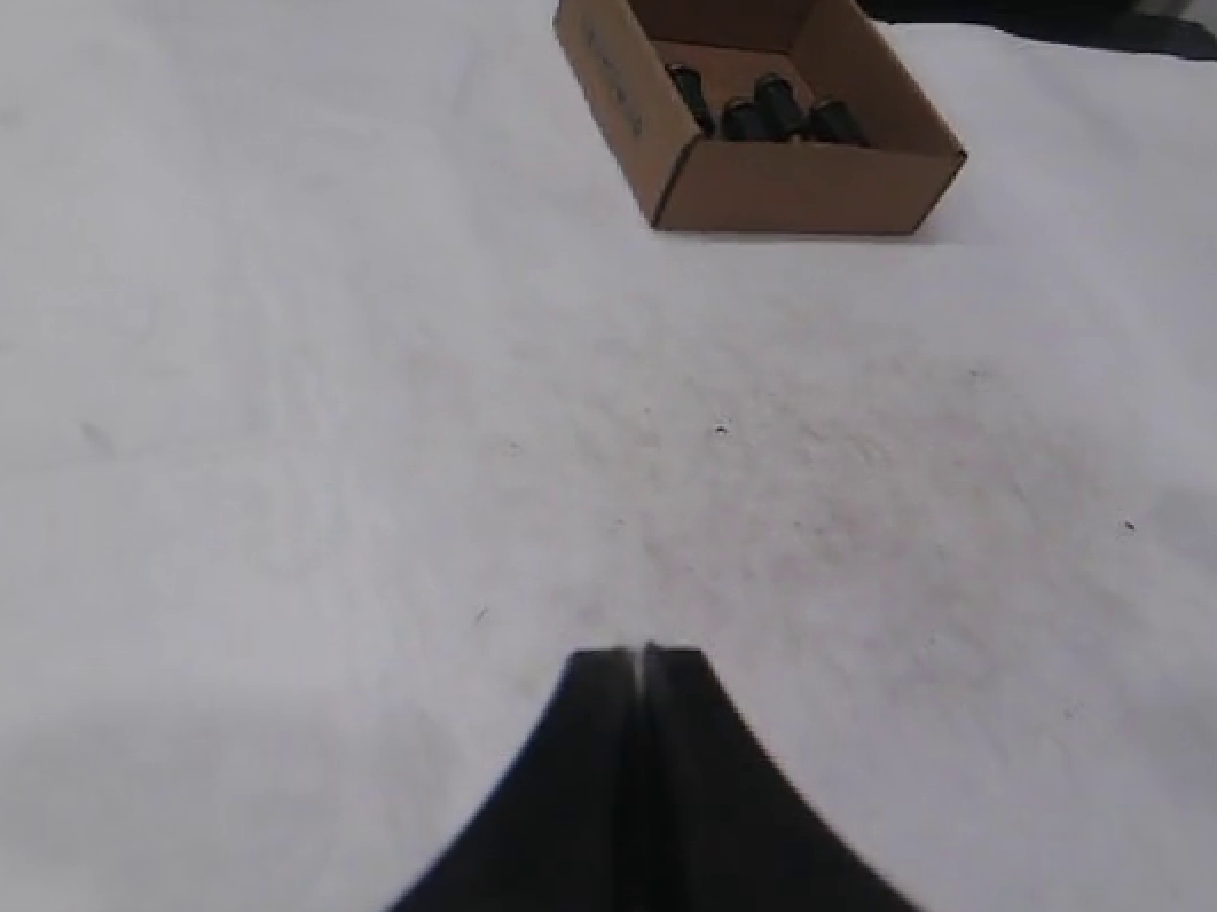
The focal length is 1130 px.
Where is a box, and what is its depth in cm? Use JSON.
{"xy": [773, 21], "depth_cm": 61.3}
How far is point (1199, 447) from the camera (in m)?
0.523
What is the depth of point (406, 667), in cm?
32.4
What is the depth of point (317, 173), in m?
0.448
